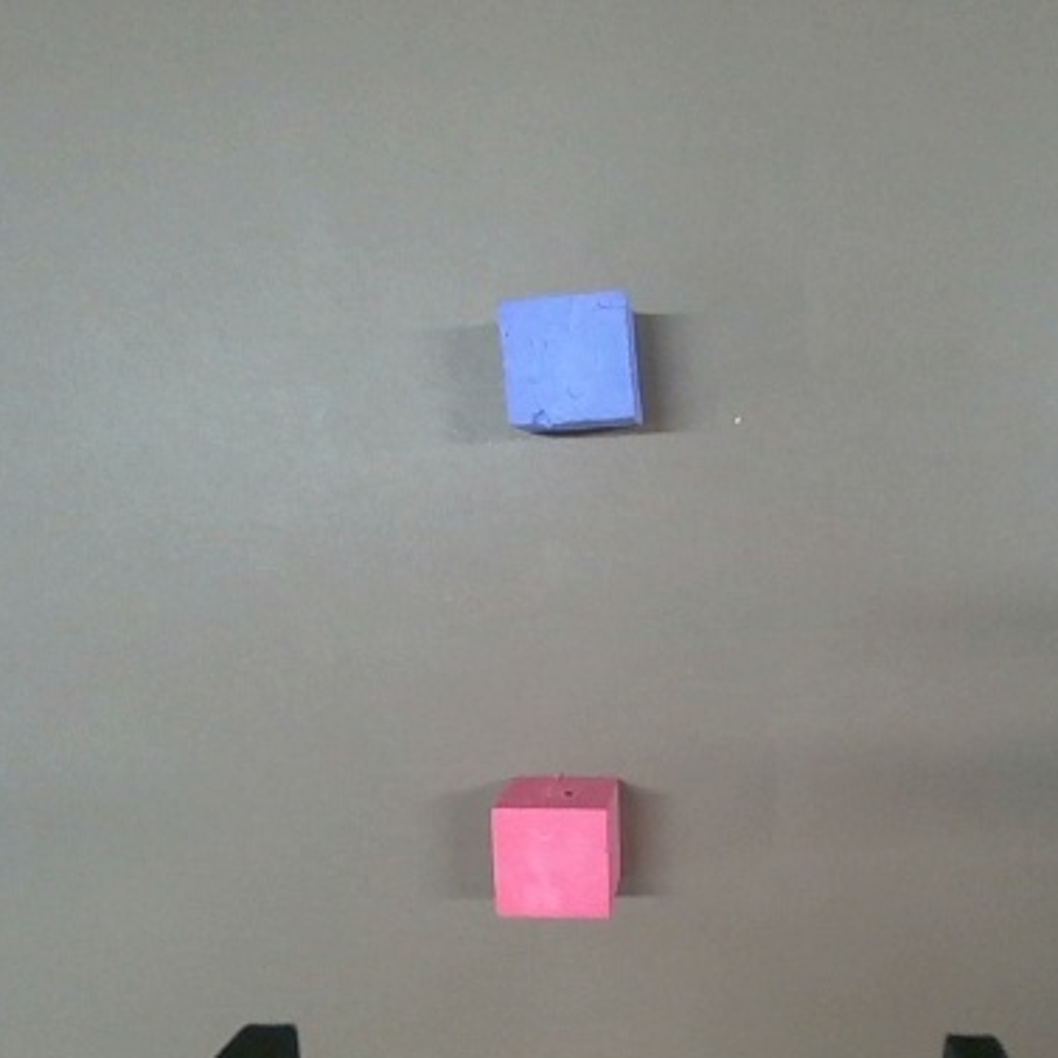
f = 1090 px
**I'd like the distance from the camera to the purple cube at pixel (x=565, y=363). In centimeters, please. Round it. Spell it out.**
Fifty-two centimetres.

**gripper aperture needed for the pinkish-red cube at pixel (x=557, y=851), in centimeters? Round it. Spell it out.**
Seven centimetres.

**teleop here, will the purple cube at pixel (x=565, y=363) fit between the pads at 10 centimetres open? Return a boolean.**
True

